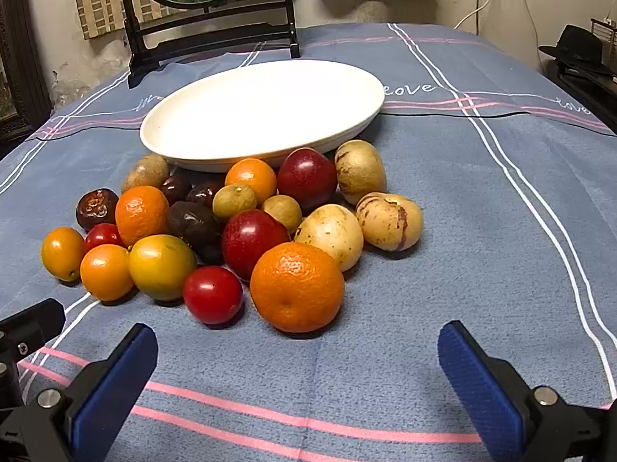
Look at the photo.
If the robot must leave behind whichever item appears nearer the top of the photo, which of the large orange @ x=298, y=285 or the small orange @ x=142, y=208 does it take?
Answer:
the large orange
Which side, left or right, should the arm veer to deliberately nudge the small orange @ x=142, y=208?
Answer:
left
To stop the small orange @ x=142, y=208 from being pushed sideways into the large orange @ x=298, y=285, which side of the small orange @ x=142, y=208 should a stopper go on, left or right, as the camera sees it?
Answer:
right
